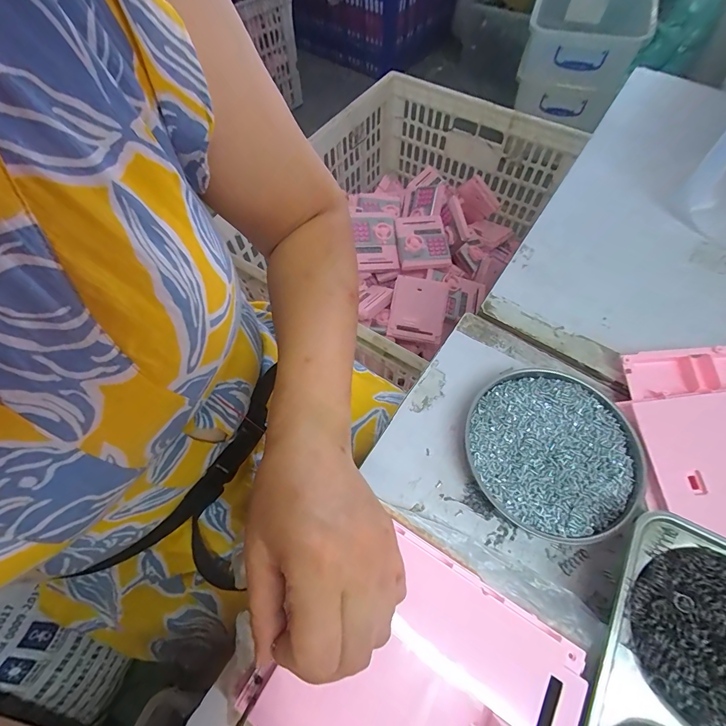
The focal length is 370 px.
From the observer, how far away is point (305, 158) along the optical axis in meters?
0.290

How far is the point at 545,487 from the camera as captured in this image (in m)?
0.290

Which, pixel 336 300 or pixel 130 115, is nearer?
pixel 130 115

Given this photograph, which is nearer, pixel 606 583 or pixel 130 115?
pixel 130 115

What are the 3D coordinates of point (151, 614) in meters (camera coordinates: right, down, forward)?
(-0.184, 0.219, 0.319)

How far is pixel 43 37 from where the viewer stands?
0.134 meters

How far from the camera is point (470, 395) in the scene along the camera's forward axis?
332mm

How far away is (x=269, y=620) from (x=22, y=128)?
0.787 ft

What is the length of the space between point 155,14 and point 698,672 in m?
0.422

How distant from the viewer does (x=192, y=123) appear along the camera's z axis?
0.628 feet

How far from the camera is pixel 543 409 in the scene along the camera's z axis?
307 millimetres

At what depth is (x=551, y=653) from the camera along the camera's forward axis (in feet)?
0.683

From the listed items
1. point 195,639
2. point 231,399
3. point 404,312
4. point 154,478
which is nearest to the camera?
point 154,478

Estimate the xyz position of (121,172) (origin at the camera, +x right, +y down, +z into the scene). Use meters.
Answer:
(-0.107, -0.084, 0.162)

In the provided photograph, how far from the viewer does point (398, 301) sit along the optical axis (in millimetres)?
885

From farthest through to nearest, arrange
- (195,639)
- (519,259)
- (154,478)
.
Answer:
(519,259) → (195,639) → (154,478)

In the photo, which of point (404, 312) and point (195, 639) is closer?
point (195, 639)

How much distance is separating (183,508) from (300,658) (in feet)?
0.598

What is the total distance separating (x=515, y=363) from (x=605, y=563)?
0.564 feet

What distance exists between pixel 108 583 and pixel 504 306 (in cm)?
43.7

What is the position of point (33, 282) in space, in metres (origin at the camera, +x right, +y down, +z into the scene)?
(-0.128, -0.031, 0.142)

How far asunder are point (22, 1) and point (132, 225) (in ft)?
0.249

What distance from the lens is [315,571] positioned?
165 mm
